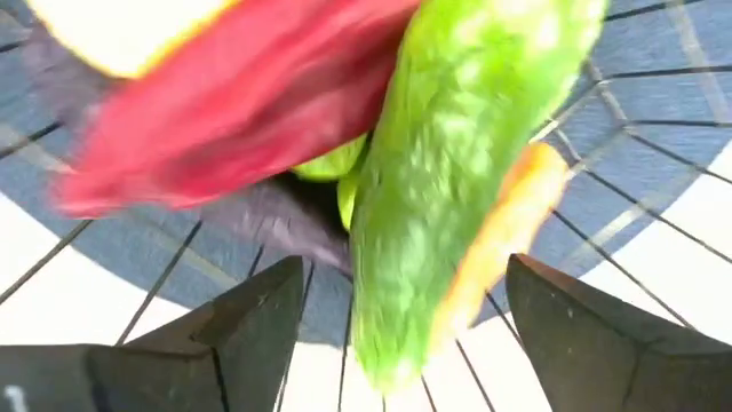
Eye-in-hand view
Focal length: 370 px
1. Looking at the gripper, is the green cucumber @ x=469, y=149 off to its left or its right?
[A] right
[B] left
A
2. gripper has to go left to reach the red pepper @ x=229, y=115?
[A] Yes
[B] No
A
